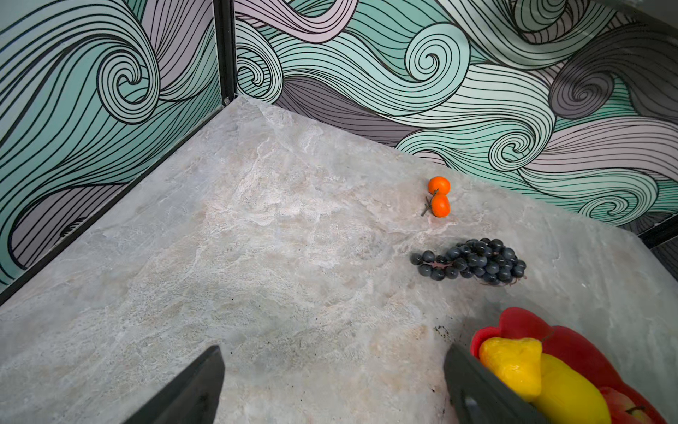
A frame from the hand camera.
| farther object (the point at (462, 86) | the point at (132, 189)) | the point at (462, 86) |
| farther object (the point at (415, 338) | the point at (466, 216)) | the point at (466, 216) |
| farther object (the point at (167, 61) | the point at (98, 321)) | the point at (167, 61) |
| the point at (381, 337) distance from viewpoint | 299mm |
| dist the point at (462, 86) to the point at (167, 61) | 585mm |
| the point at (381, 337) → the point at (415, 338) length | 47mm |
